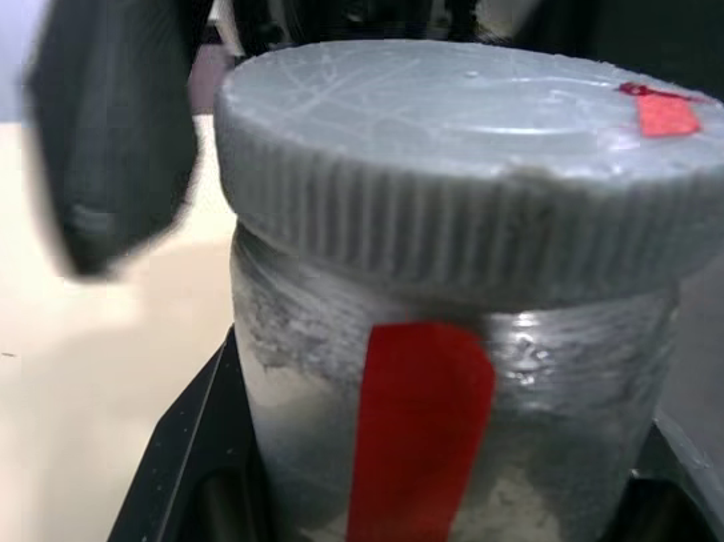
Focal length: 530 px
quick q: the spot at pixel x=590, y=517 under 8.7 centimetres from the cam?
yes
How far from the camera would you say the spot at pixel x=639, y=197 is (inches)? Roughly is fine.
Roughly 2 inches.
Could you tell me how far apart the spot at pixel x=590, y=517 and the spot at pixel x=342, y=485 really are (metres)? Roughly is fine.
That's roughly 0.03 metres.
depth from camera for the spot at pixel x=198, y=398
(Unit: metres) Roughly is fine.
Its depth is about 0.07 metres.
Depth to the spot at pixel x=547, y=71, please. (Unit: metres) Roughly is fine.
Roughly 0.07 metres from the viewpoint.
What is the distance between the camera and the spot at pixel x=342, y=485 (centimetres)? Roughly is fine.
That's 6 centimetres.
